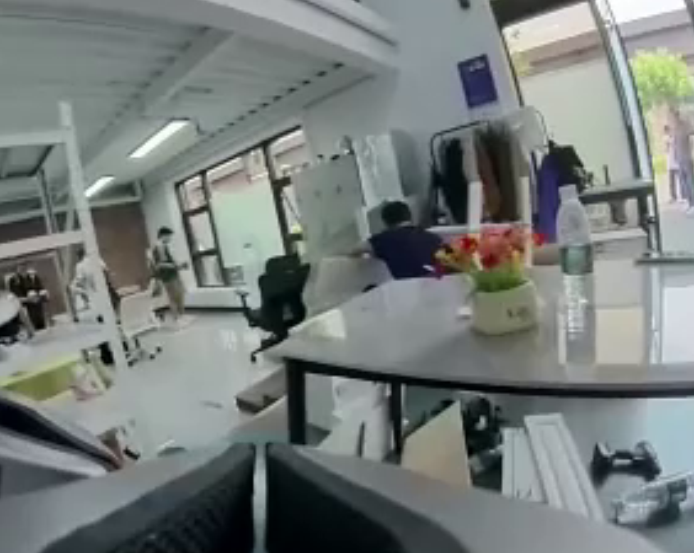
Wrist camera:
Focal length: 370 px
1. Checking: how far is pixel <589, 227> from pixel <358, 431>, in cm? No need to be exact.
96 cm
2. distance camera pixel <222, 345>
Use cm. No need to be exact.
Its depth is about 428 cm.
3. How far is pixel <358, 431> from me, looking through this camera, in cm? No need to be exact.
Around 129 cm.
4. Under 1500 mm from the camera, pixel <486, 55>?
no
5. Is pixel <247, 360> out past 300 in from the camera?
no
